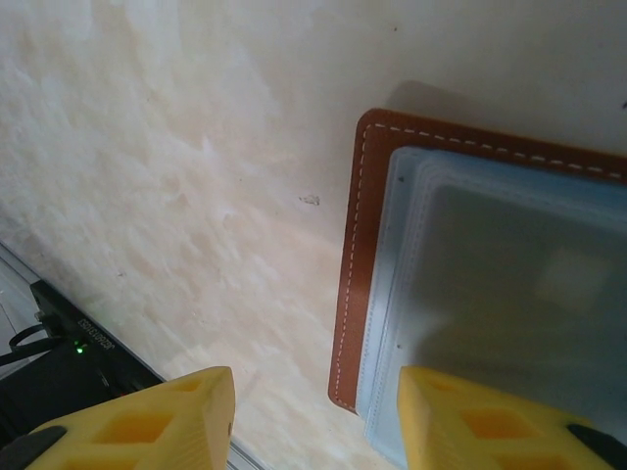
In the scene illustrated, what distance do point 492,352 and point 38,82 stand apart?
0.726 feet

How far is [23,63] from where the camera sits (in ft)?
0.604

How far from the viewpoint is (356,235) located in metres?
0.098

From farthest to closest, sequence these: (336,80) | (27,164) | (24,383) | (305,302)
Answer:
(24,383) > (27,164) > (305,302) > (336,80)

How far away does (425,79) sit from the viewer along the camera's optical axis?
0.080 meters

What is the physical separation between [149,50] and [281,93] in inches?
2.24

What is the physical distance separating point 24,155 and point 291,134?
21.8cm

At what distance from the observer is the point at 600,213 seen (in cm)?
5.8

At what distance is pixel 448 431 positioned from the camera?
0.202 feet

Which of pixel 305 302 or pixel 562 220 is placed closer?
pixel 562 220

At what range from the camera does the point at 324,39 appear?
0.292 ft

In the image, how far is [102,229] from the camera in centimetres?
21.3

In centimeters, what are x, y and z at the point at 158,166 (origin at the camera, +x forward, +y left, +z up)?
(15.3, 6.2, 2.9)

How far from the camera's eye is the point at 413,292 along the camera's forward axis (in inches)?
3.38

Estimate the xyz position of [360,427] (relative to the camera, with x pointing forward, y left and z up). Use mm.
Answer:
(147, -18, -72)

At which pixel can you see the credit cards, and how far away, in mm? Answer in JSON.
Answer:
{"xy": [509, 294], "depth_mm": 72}

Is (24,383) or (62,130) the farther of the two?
(24,383)
